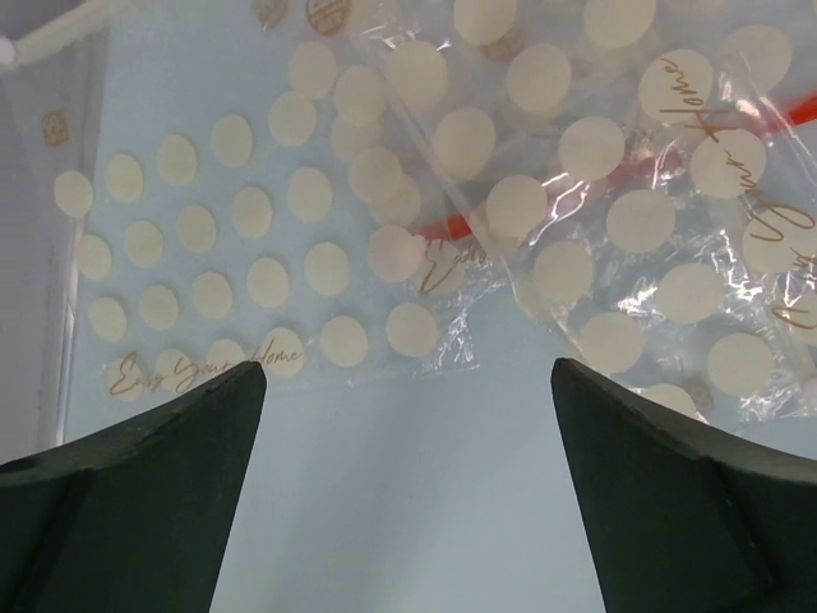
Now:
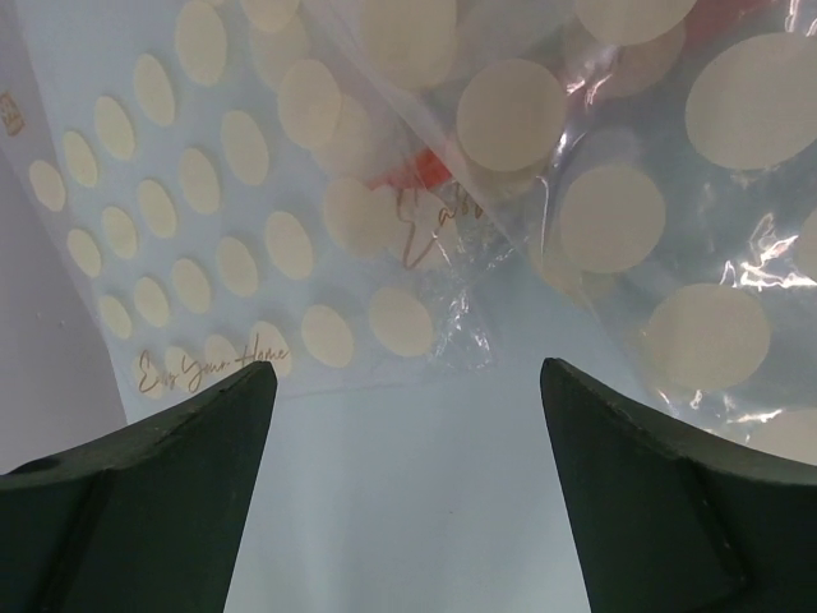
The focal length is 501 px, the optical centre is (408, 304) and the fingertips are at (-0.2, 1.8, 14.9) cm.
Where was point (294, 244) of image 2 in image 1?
[331, 268]
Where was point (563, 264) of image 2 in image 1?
[532, 298]
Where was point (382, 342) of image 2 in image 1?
[392, 346]
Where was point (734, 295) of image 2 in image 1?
[626, 320]
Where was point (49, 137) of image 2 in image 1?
[93, 154]
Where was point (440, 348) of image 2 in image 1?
[440, 351]
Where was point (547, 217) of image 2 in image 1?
[525, 268]
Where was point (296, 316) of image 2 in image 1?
[317, 324]
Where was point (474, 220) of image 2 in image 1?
[477, 264]
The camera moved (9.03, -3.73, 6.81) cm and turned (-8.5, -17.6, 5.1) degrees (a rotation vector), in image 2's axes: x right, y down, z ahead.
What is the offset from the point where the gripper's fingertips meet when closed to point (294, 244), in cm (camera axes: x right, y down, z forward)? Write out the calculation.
Same point in image 1: (331, 268)
Lens distortion: small
With the camera's turn undone = (331, 268) rotated by (8.5, 17.6, -5.1) degrees = (480, 192)
Parallax in x = 480 − 294 = 186 px
Pixels from centre = 480 − 408 = 72 px
Depth = (focal length × move right − pixels from centre × move ahead) / parallax = (501 × 9.03 − 72 × 6.81) / 186 = (4524.03 − 490.32) / 186 = 4033.71 / 186 = 21.7 cm
Right of the camera = (x − centre x) × depth / focal length = (294 − 408) × 21.7 / 501 = -4.9 cm
Down from the camera = (y − centre y) × depth / focal length = (244 − 304) × 21.7 / 501 = -2.6 cm
Offset = (right, down, depth) − fingertips = (-4.9, -2.6, 21.7) − (-0.2, 1.8, 14.9) = (-4.7, -4.4, 6.8) cm
Would the fingertips close on that exact spot? no
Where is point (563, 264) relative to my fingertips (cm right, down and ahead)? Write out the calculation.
Same point in image 1: (532, 298)
Lens distortion: small
With the camera's turn undone = (532, 298) rotated by (8.5, 17.6, -5.1) degrees = (714, 196)
Parallax in x = 714 − 563 = 151 px
Pixels from centre = 714 − 408 = 306 px
Depth = (focal length × move right − pixels from centre × move ahead) / parallax = (501 × 9.03 − 306 × 6.81) / 151 = (4524.03 − 2083.86) / 151 = 2440.17 / 151 = 16.2 cm
Right of the camera = (x − centre x) × depth / focal length = (563 − 408) × 16.2 / 501 = 5.0 cm
Down from the camera = (y − centre y) × depth / focal length = (264 − 304) × 16.2 / 501 = -1.3 cm
Offset = (right, down, depth) − fingertips = (5.0, -1.3, 16.2) − (-0.2, 1.8, 14.9) = (5.2, -3.1, 1.3) cm
Would the fingertips close on that exact spot? no
